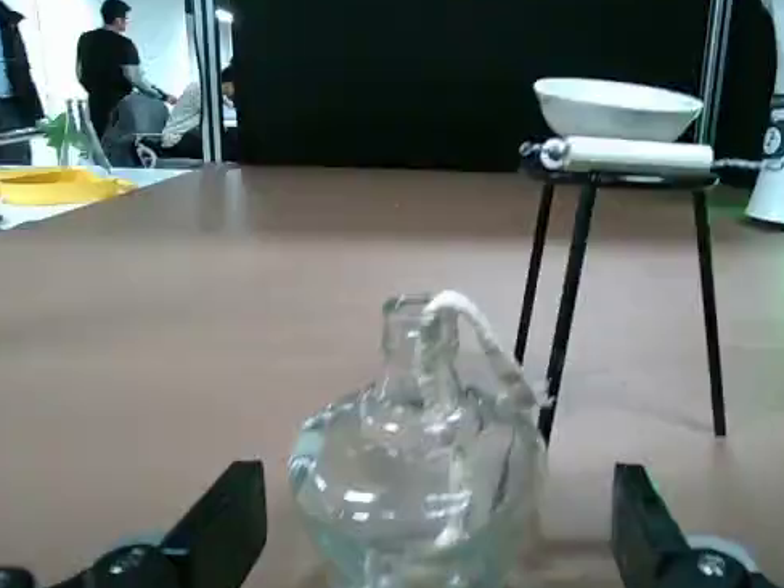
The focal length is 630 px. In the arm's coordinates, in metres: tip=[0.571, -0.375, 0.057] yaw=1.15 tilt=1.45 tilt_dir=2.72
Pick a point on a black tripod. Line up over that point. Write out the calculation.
Black tripod: at (571, 294)
Spot straight below the gripper: (441, 539)
Gap right in the image ≈ 0.042 m
Gap up in the image ≈ 0.087 m
Image right, in the arm's axes = (cos(yaw), sin(yaw)) = (cos(1.15), sin(1.15)) = (0.408, 0.913)
Image up, in the arm's axes = (-sin(yaw), cos(yaw)) = (-0.913, 0.408)
Move = gap right × image right + gap up × image up = 0.042 × (0.408, 0.913) + 0.087 × (-0.913, 0.408) = (-0.062, 0.074) m
Target = tip + move = (0.571, -0.375) + (-0.062, 0.074) = (0.509, -0.301) m
Distance to move = √((-0.062)² + 0.074²) = 0.097 m
Lined up already (within 0.02 m)? 0.097 ≥ 0.02, so no
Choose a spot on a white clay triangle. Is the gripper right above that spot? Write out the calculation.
White clay triangle: at (624, 155)
Spot straight below the gripper: (441, 539)
Gap right in the image ≈ 0.058 m
Gap up in the image ≈ 0.088 m
Image right, in the arm's axes = (cos(yaw), sin(yaw)) = (cos(1.15), sin(1.15)) = (0.408, 0.913)
Image up, in the arm's axes = (-sin(yaw), cos(yaw)) = (-0.913, 0.408)
Move = gap right × image right + gap up × image up = 0.058 × (0.408, 0.913) + 0.088 × (-0.913, 0.408) = (-0.057, 0.089) m
Target = tip + move = (0.571, -0.375) + (-0.057, 0.089) = (0.514, -0.286) m
Distance to move = √((-0.057)² + 0.089²) = 0.106 m
Lined up (within 0.02 m)? 0.106 ≥ 0.02, so no
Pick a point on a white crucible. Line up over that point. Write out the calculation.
White crucible: at (617, 111)
Spot straight below the gripper: (441, 539)
Gap right in the image ≈ 0.055 m
Gap up in the image ≈ 0.089 m
Image right, in the arm's axes = (cos(yaw), sin(yaw)) = (cos(1.15), sin(1.15)) = (0.408, 0.913)
Image up, in the arm's axes = (-sin(yaw), cos(yaw)) = (-0.913, 0.408)
Move = gap right × image right + gap up × image up = 0.055 × (0.408, 0.913) + 0.089 × (-0.913, 0.408) = (-0.059, 0.087) m
Target = tip + move = (0.571, -0.375) + (-0.059, 0.087) = (0.512, -0.288) m
Distance to move = √((-0.059)² + 0.087²) = 0.105 m
Lined up already (within 0.02 m)? 0.105 ≥ 0.02, so no
